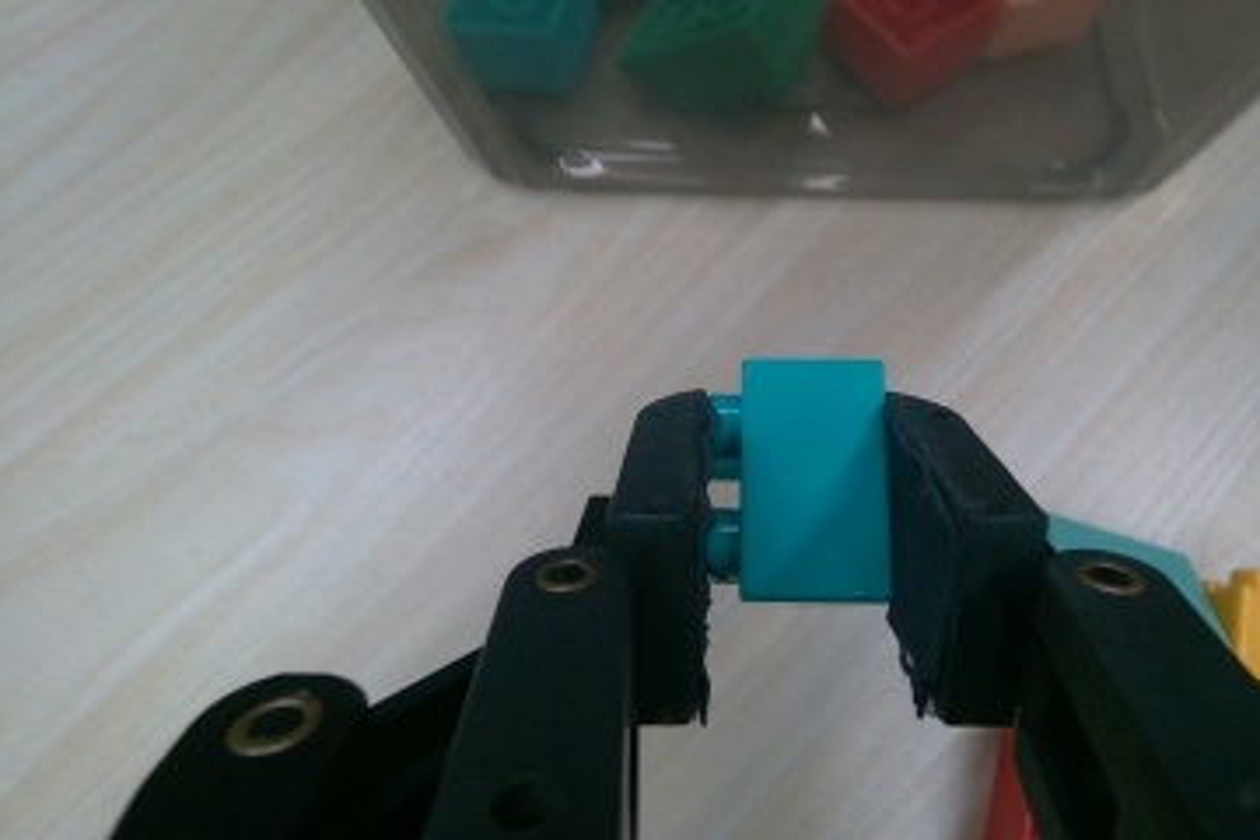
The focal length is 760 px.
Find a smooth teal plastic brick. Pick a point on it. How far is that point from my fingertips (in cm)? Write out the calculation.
Where the fingertips would meet: at (796, 463), depth ≈ 11.2 cm
Smooth teal plastic brick: at (523, 40), depth ≈ 15.3 cm
Forward = object depth - fingertip depth = 15.3 - 11.2 = 4.1 cm
Right of the fingertips ≈ -5.1 cm
Down from the fingertips ≈ -8.3 cm
Straight-line distance = sqrt(forward^2 + right^2 + down^2) = sqrt(4.1^2 + (-5.1)^2 + (-8.3)^2) = 10.6 cm
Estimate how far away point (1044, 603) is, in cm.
7.1
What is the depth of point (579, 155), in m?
0.191
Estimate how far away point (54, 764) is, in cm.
16.3
